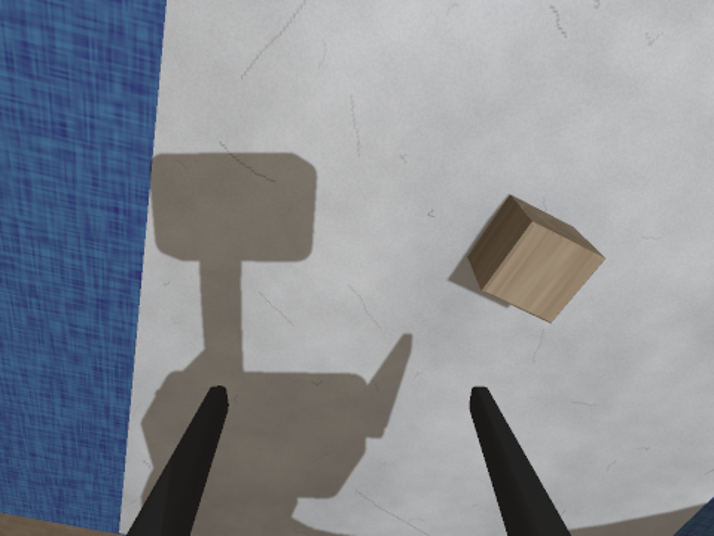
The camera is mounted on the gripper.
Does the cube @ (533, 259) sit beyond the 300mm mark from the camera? no
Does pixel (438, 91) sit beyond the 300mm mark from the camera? no
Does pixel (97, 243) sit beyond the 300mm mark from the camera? no
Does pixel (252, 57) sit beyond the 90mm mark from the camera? yes
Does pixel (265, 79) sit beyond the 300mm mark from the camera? no
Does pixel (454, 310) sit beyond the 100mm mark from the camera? yes
